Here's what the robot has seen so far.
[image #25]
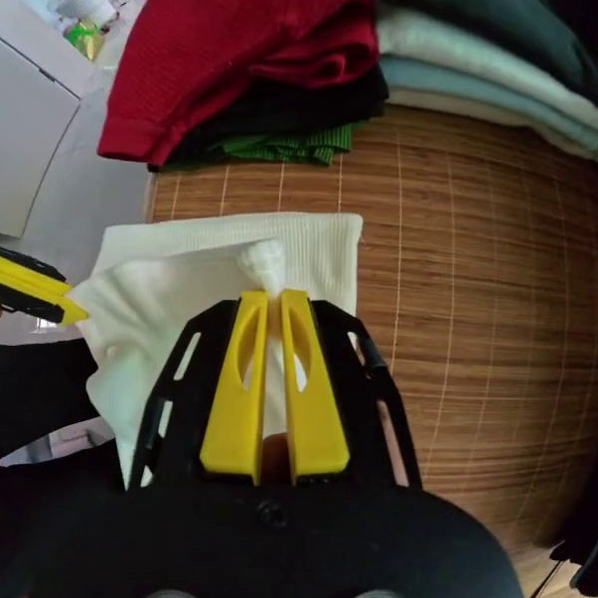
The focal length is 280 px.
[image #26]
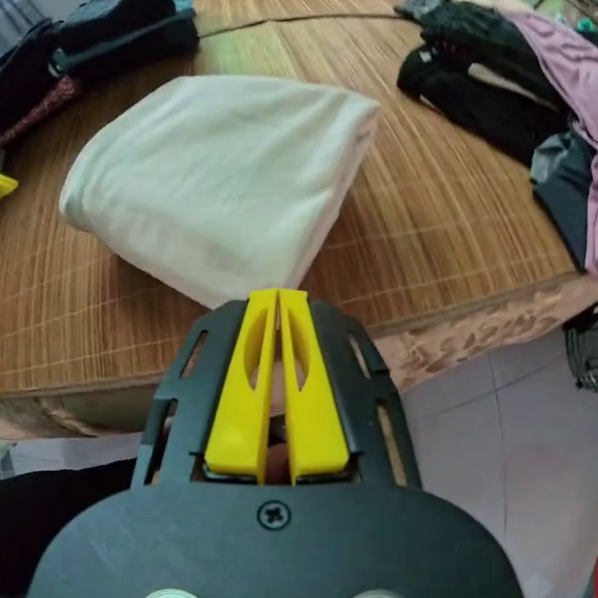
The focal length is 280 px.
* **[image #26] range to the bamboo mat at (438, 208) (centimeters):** 38.2
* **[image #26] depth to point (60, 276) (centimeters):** 39.0
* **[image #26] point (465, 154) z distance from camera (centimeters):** 41.0
